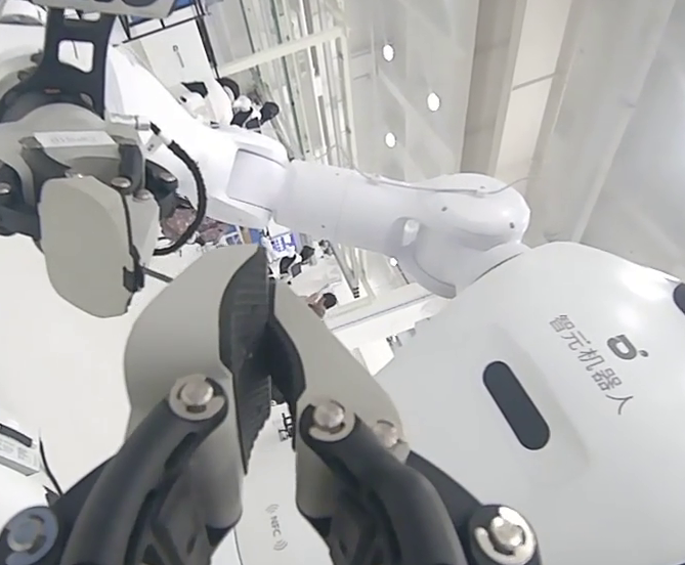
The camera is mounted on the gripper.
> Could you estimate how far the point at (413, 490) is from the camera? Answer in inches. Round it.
3in
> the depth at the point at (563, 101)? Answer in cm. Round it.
419cm
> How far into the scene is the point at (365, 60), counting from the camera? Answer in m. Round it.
5.75m
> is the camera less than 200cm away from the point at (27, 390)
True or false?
true
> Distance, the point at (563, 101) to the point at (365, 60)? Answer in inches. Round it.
96in
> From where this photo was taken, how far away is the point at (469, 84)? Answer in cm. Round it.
483cm
